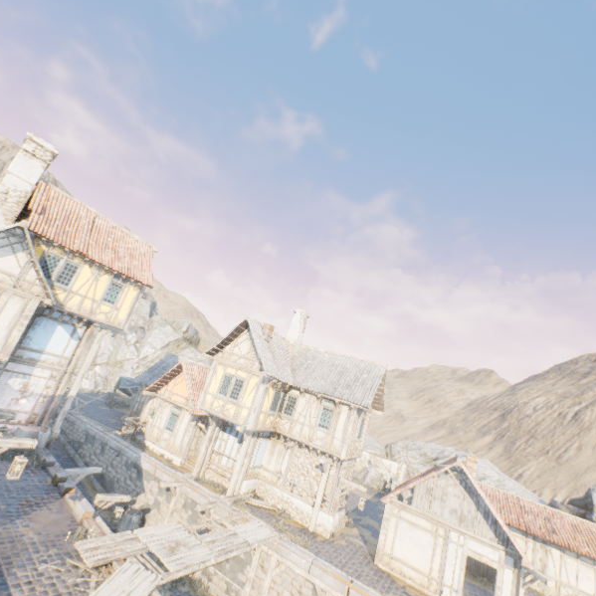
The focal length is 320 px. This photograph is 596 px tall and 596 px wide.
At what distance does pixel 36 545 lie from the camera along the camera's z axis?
945cm

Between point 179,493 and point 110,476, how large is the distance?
234 inches

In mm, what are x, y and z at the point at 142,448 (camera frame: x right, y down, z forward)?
(-10599, 10252, 21362)

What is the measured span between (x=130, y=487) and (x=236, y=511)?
25.1ft

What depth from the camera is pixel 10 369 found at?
15181 mm

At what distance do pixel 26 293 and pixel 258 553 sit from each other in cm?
1642

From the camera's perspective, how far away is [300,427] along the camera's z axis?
1951cm

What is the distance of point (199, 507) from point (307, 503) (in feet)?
20.5

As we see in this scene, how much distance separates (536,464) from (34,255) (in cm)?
6893

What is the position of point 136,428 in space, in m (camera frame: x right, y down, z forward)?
(-11.95, 9.66, 23.18)

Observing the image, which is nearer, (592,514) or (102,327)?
(102,327)

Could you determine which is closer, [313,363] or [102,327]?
[102,327]

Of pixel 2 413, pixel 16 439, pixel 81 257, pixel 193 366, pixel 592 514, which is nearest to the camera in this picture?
pixel 16 439

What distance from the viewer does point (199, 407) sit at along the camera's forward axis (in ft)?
63.1

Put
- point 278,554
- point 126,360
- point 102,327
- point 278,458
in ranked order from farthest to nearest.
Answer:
point 126,360, point 278,458, point 102,327, point 278,554

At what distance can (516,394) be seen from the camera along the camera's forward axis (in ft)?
265

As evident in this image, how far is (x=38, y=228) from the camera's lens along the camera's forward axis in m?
15.0

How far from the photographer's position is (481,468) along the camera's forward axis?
116ft

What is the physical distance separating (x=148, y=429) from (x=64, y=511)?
11.3 m

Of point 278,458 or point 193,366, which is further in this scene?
point 193,366

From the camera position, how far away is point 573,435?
5494 centimetres

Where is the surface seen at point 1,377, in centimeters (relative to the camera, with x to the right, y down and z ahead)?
(-1432, 386, 1494)

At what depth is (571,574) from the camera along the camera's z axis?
63.8 feet
